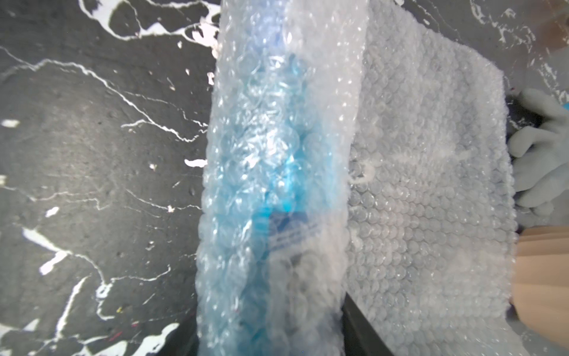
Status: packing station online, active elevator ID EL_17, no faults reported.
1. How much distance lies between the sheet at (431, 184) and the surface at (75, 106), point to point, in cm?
Approx. 22.8 centimetres.
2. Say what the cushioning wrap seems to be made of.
It seems to be made of clear plastic with air bubbles.
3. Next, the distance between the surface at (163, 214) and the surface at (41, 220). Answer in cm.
Approx. 4.6 centimetres.
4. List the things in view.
Wrapped blue item, bubble wrap, dark veined surface, grey glove, cardboard-coloured object, dark gripper tips.
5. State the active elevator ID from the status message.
The active elevator ID is EL_17.
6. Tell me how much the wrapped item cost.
Can't tell from the photo.
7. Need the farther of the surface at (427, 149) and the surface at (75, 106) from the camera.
The surface at (427, 149).
